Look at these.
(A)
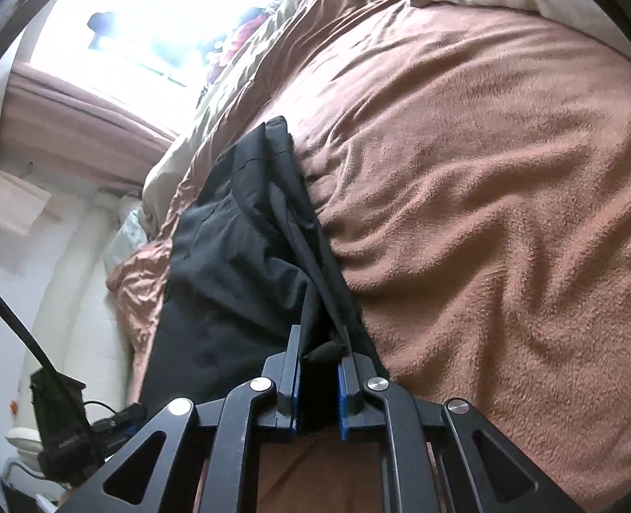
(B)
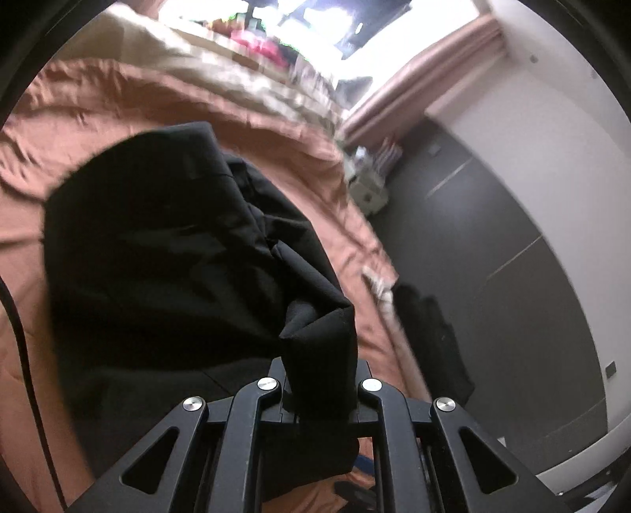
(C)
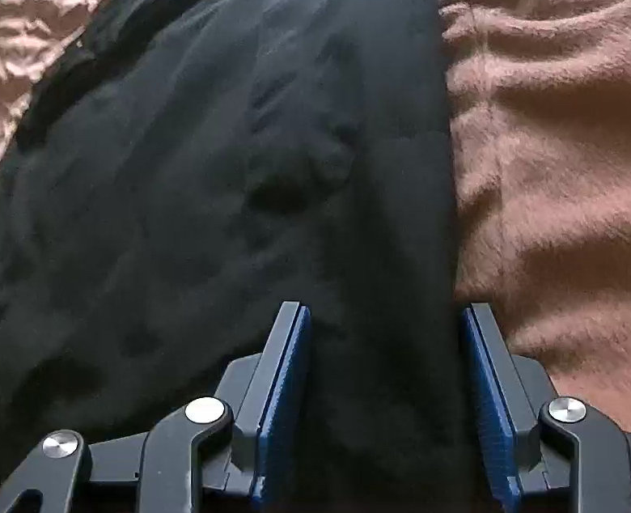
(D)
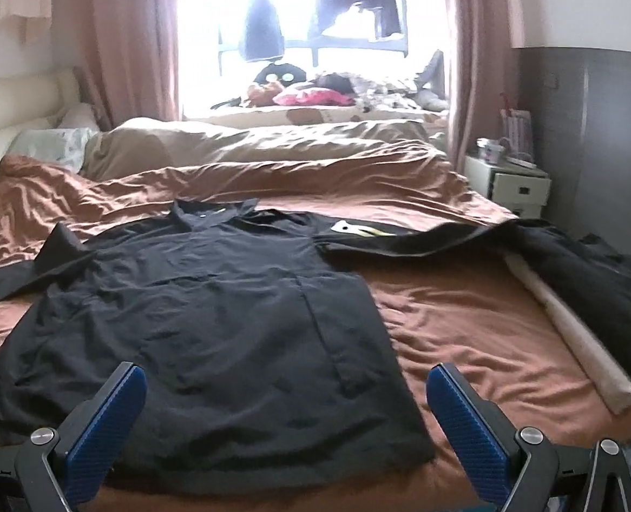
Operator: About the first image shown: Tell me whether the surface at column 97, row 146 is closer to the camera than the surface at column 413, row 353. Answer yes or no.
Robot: no
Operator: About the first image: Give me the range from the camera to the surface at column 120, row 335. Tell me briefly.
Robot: Depth: 46.4 inches.
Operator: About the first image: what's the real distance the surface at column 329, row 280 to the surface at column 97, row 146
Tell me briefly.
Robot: Looks like 81.9 inches.
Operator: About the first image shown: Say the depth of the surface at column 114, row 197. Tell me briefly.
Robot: The depth is 64.7 inches.
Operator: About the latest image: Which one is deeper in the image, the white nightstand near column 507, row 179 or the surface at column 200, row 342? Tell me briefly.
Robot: My answer is the white nightstand near column 507, row 179.
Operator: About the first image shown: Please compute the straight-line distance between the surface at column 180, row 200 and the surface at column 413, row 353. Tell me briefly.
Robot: 41.7 inches or so.
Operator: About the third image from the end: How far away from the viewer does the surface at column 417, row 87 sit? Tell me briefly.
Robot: Looks like 46.9 inches.
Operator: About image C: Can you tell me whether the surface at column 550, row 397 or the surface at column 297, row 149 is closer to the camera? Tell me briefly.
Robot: The surface at column 550, row 397 is closer.
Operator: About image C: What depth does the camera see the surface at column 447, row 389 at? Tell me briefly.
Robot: It's roughly 4.3 inches from the lens.
